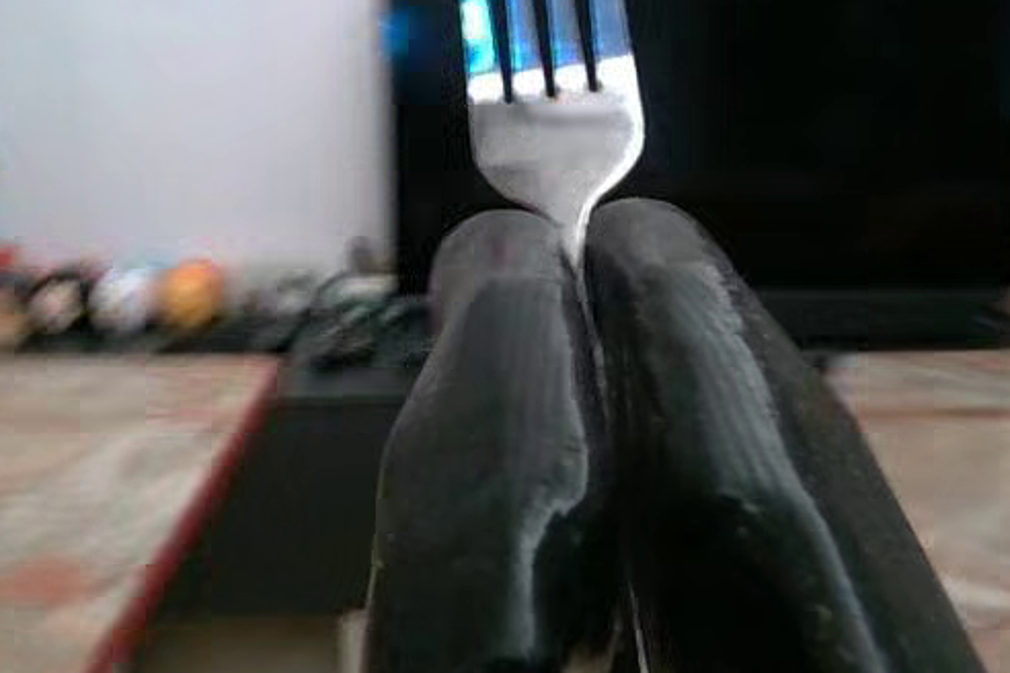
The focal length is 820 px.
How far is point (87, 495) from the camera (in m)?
0.53
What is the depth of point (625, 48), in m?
0.11
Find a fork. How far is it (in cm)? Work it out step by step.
Pixel: (553, 144)
Opposite edges: (467, 71), (632, 51)
Size in the image = √((632 − 467)² + (71 − 51)²) = 166 px
True size ≈ 2.3 cm
Depth = focal length × true size / size in the image = 820 × 2.3 / 166 = 11.4 cm
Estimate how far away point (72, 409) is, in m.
0.73
